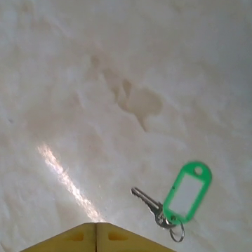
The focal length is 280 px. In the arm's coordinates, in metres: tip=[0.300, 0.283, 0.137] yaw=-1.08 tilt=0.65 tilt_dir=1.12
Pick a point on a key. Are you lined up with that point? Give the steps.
Key: pixel (148, 202)
Spot straight below the gripper: (165, 188)
Gap right in the picture ≈ -0.013 m
Gap up in the picture ≈ -0.011 m
Picture right, in the arm's axes = (cos(yaw), sin(yaw)) = (cos(-1.08), sin(-1.08)) = (0.471, -0.882)
Picture up, in the arm's axes = (-sin(yaw), cos(yaw)) = (0.882, 0.471)
Move = gap right * picture right + gap up * picture up = -0.013 * (0.471, -0.882) + (-0.011) * (0.882, 0.471) = (-0.016, 0.006) m
New position = tip + move = (0.300, 0.283) + (-0.016, 0.006) = (0.284, 0.289) m
Length of the move = sqrt((-0.016)^2 + 0.006^2) = 0.017 m
Lined up (within 0.02 m)? 0.017 < 0.02, so yes
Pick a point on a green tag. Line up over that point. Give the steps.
Green tag: pixel (186, 191)
Spot straight below the gripper: (165, 188)
Gap right in the picture ≈ 0.016 m
Gap up in the picture ≈ -0.002 m
Picture right, in the arm's axes = (cos(yaw), sin(yaw)) = (cos(-1.08), sin(-1.08)) = (0.471, -0.882)
Picture up, in the arm's axes = (-sin(yaw), cos(yaw)) = (0.882, 0.471)
Move = gap right * picture right + gap up * picture up = 0.016 * (0.471, -0.882) + (-0.002) * (0.882, 0.471) = (0.006, -0.015) m
New position = tip + move = (0.300, 0.283) + (0.006, -0.015) = (0.306, 0.268) m
Length of the move = sqrt(0.006^2 + (-0.015)^2) = 0.016 m
Lined up already (within 0.02 m)? 0.016 < 0.02, so yes
